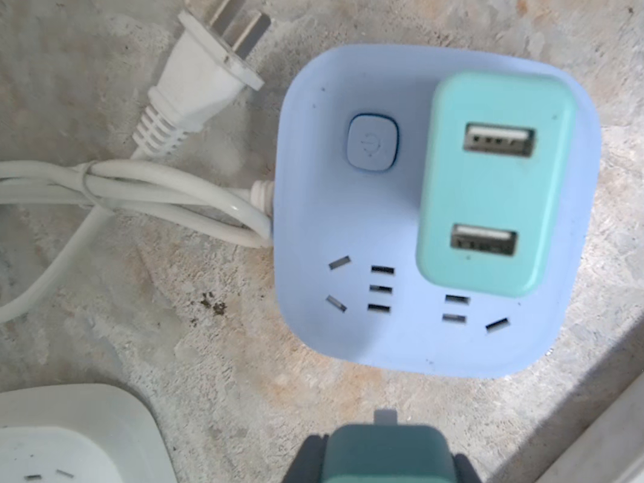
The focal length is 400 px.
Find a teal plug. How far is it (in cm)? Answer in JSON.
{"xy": [503, 120], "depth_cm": 7.3}
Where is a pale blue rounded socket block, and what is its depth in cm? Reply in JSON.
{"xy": [362, 306], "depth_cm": 13.6}
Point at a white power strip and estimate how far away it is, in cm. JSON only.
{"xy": [43, 478], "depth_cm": 16.4}
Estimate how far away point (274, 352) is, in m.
0.18
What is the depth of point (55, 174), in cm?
14.0
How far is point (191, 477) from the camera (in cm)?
19.7
